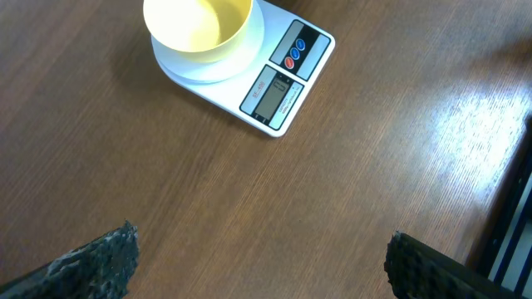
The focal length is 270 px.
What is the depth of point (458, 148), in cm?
32.3
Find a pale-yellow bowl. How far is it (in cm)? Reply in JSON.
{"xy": [198, 26], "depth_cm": 33.0}
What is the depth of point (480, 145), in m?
0.322
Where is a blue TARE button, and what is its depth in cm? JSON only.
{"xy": [300, 42], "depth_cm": 34.1}
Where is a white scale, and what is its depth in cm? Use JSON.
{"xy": [258, 83], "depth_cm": 33.1}
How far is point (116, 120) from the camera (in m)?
0.357
